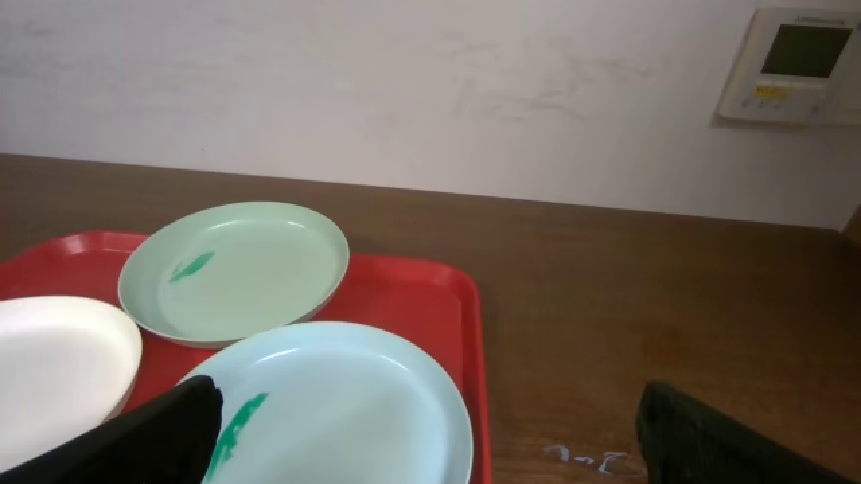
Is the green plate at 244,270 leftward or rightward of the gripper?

left

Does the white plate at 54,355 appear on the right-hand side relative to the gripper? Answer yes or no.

No.

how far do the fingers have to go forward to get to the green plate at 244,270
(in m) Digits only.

0.279

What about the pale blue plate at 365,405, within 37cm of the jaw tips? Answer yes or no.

Yes.

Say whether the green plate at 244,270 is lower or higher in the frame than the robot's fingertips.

Higher.

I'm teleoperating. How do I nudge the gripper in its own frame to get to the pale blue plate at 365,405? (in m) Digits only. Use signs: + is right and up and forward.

(-0.041, -0.147, 0.144)

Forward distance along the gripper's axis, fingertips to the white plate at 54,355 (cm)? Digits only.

17.1

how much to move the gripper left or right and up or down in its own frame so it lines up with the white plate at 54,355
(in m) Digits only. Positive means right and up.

(-0.265, -0.131)

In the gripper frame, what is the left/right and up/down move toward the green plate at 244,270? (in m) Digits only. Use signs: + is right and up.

(-0.170, -0.120)

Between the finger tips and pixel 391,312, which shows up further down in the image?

The finger tips.

